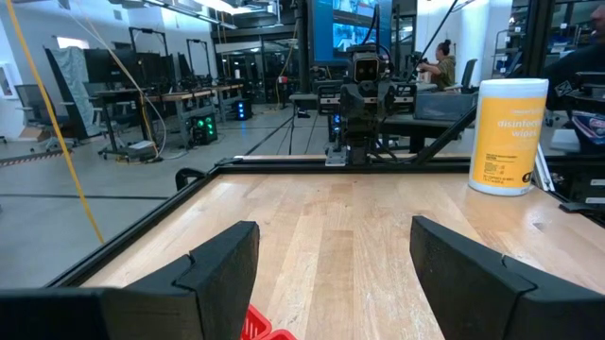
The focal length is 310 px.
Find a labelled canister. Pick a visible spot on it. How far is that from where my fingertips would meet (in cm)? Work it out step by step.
Where the fingertips would meet: pixel (333, 226), depth ≈ 11.0 cm
Labelled canister: pixel (511, 105), depth ≈ 52.9 cm
Ahead = object depth − fingertip depth = 52.9 − 11.0 = 41.9 cm
Right of the fingertips ≈ 35.1 cm
Down from the fingertips ≈ -13.7 cm
Total distance = √(ahead² + right² + down²) = √(41.9² + 35.1² + (-13.7)²) = 56.3 cm
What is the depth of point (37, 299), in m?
0.036
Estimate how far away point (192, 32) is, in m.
5.558
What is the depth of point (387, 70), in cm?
59.0
